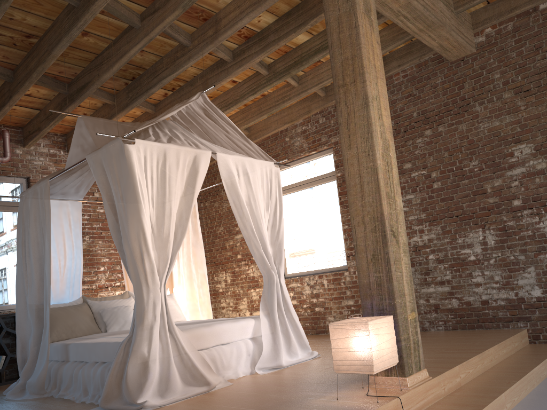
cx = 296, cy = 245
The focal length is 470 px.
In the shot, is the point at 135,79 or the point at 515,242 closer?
the point at 515,242

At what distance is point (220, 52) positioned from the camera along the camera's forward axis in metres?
5.19

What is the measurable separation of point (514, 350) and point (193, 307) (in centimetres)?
380

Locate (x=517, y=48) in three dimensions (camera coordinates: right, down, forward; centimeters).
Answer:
(239, -214, 512)

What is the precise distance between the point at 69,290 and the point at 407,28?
459 centimetres

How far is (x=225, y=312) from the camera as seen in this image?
27.3 ft

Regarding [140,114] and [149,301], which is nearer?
[149,301]

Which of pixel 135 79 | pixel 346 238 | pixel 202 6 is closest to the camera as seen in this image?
pixel 202 6

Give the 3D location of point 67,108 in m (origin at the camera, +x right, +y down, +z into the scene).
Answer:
(-2.74, -1.63, 5.60)

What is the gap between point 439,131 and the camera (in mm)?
5710

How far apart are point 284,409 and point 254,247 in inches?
79.8

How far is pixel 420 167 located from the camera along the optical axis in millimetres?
5873

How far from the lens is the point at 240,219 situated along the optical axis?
4615 mm

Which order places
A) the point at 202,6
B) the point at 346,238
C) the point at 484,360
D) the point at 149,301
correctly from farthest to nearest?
the point at 346,238
the point at 202,6
the point at 484,360
the point at 149,301

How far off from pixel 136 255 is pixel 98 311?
206 centimetres

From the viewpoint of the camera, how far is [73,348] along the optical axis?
4.44 meters

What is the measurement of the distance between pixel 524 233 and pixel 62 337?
503 centimetres

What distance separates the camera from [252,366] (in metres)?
4.46

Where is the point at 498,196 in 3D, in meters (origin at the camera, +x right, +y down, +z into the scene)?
(2.25, -0.55, 5.27)

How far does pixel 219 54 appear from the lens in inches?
206

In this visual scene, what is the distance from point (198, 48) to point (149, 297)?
108 inches

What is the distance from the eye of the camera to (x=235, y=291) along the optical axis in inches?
321

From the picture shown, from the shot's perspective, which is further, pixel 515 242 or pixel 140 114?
pixel 140 114
